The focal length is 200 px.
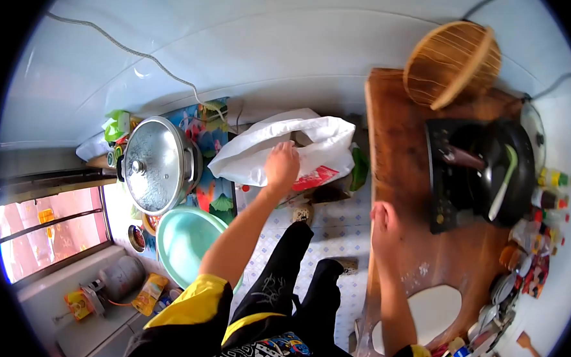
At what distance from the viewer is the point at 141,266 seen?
4.729 ft

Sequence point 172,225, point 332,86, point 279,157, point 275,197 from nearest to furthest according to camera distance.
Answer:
point 275,197 < point 279,157 < point 172,225 < point 332,86

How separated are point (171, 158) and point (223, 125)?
9.69 inches

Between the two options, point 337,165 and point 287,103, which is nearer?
point 337,165

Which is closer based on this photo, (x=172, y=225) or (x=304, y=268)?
(x=172, y=225)

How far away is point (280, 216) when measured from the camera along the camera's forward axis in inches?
47.45

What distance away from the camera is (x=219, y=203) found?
27.65 inches

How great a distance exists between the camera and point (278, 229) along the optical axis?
121.2cm

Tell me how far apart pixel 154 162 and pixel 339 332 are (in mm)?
1696

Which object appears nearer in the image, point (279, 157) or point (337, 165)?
point (279, 157)

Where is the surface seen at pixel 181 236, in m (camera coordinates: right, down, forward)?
(-0.426, 0.232, 0.701)

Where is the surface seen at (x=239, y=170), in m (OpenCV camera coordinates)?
(-0.147, -0.027, 0.620)

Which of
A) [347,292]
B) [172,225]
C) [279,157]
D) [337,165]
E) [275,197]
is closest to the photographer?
[275,197]

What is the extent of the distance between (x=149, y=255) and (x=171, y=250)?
1.093ft

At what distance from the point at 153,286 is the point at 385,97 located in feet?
6.623

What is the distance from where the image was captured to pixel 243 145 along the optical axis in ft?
1.808

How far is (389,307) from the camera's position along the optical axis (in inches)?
11.60

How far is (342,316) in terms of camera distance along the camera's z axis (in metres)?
1.200

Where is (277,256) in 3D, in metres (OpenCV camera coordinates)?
(-0.038, 0.328, 0.798)

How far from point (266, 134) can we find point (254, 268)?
3.466 ft

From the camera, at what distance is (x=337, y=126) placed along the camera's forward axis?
19.50 inches

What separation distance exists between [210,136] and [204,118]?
0.078 metres

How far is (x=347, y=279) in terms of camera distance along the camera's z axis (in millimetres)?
1137
